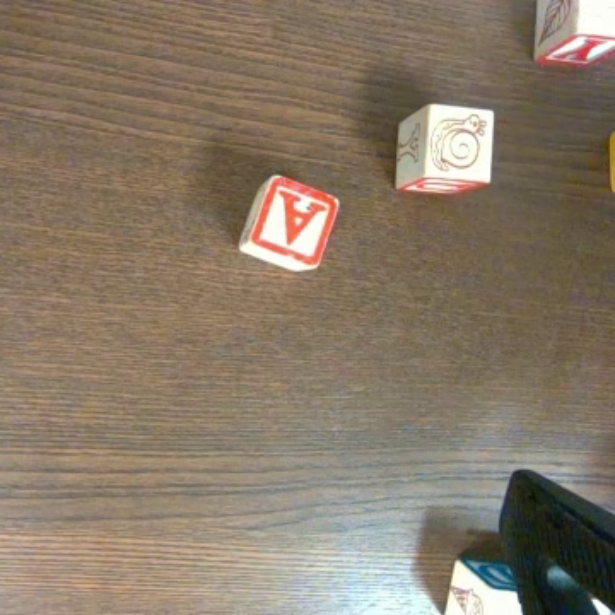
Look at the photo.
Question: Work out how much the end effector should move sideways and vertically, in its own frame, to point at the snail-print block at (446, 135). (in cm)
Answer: right: 9.0 cm, up: 3.5 cm

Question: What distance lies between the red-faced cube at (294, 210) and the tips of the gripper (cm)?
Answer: about 15.0 cm

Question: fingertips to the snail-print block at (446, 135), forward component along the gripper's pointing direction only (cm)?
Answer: about 16.9 cm

